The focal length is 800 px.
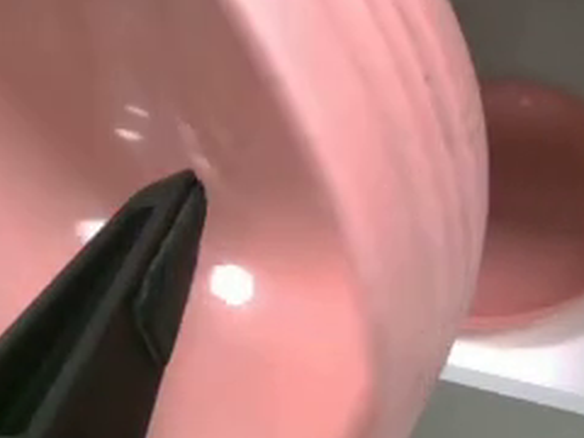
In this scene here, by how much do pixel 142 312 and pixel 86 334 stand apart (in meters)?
0.011

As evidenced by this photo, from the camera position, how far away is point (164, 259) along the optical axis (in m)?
0.111

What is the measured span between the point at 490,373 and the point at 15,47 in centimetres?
21.8

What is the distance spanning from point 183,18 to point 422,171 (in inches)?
3.43

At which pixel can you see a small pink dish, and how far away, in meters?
(546, 229), 0.344 meters

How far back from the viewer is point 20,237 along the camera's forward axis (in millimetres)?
230

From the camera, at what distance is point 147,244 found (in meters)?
0.109

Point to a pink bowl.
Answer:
(242, 144)

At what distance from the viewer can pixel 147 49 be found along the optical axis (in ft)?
0.677

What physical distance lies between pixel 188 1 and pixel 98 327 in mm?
111

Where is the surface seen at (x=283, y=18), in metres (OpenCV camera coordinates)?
(0.000, -0.027, 0.110)

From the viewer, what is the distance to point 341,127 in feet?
0.373

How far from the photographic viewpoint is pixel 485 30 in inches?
18.32

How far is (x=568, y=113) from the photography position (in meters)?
0.378

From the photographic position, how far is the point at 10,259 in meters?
0.229

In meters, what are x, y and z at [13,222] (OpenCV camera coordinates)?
(-0.070, 0.001, 0.230)
